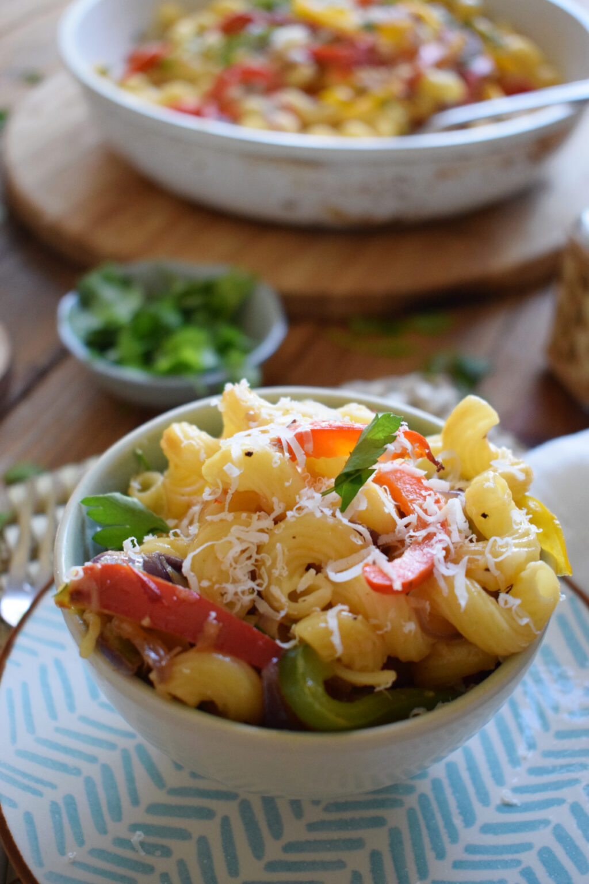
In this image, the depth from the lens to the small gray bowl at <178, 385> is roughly 0.513 meters.
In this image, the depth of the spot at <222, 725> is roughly 0.286 meters.
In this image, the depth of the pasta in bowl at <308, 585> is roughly 0.304 meters.
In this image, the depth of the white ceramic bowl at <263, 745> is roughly 0.284 meters.
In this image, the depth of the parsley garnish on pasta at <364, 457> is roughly 0.306 meters.
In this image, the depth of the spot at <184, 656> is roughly 0.294 meters.
